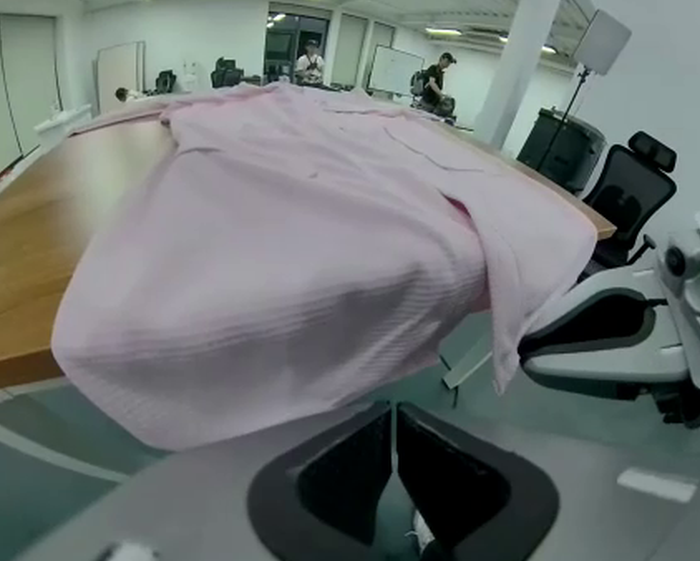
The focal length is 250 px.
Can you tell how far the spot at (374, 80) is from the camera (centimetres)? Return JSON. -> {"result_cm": 427.2}
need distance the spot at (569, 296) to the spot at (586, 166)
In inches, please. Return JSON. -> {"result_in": 89.2}
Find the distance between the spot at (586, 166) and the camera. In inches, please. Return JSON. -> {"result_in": 53.3}
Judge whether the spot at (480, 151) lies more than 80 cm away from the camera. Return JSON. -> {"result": false}
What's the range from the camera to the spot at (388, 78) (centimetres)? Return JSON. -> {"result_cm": 430.6}
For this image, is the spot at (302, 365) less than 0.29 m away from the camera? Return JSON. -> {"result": true}
